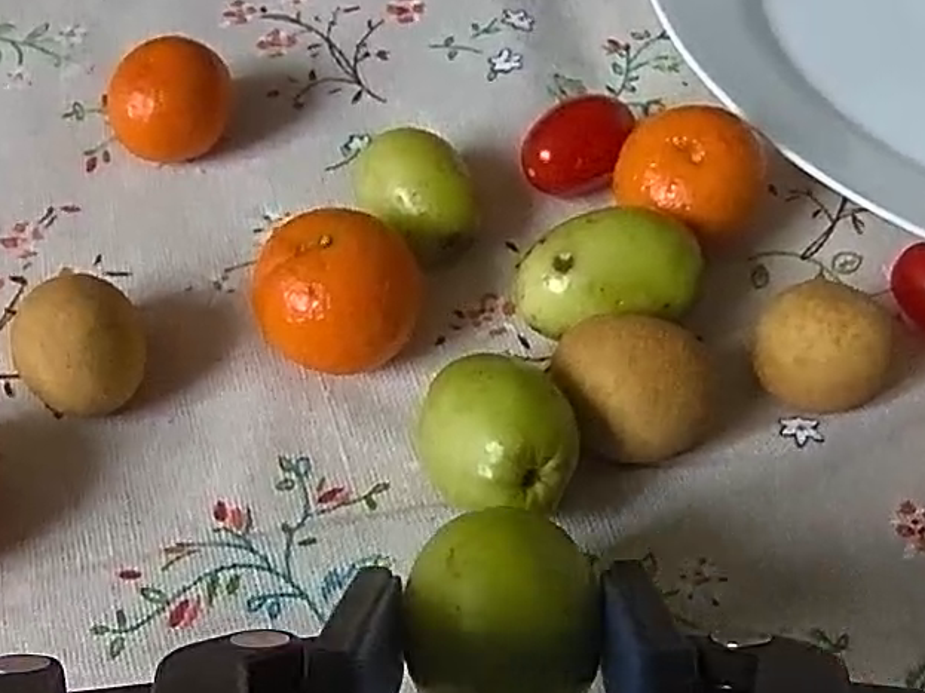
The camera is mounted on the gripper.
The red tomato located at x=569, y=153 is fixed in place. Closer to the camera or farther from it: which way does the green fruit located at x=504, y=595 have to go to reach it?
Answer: farther
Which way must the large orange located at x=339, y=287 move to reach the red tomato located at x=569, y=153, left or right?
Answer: right
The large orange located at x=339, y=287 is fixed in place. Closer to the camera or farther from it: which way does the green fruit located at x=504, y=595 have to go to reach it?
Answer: farther
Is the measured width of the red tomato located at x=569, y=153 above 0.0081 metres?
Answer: yes
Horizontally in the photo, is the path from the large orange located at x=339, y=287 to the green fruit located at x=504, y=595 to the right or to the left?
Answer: right
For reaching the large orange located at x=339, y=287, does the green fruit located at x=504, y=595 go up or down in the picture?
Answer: up
